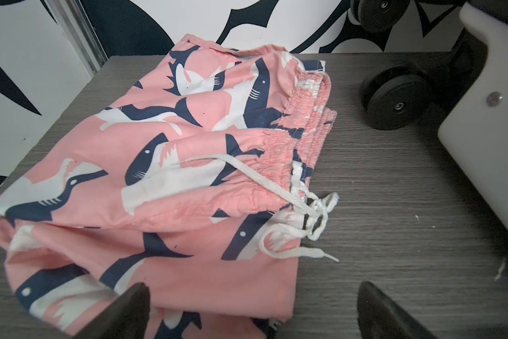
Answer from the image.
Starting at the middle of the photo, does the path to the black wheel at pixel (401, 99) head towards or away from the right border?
towards

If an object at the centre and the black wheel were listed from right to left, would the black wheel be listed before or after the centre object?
before

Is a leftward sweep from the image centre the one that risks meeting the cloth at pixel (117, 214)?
yes

